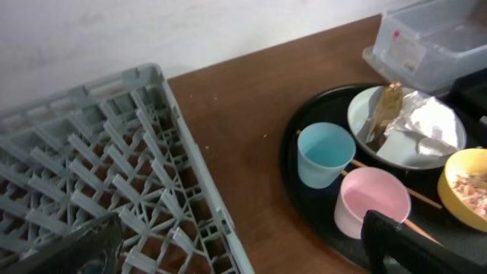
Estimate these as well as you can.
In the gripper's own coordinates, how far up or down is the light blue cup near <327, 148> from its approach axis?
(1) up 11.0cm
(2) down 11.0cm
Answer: 2
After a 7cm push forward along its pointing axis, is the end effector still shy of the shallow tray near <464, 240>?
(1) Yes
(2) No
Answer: 1
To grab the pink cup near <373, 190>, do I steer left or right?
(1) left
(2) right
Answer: 2
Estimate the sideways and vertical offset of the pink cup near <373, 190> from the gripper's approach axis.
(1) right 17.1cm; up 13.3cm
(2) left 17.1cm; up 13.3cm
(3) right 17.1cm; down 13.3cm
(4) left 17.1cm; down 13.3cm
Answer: 3
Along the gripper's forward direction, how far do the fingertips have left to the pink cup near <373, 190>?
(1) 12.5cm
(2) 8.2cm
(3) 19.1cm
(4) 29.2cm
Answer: 3
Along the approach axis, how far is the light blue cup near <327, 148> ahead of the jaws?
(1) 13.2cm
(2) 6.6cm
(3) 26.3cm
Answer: 3
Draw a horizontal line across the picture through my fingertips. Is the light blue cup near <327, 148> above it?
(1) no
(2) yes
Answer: 2
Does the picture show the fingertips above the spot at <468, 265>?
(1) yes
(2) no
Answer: 1
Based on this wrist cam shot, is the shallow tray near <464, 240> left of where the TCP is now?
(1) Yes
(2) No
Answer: 2
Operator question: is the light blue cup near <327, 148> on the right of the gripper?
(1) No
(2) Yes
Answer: 2
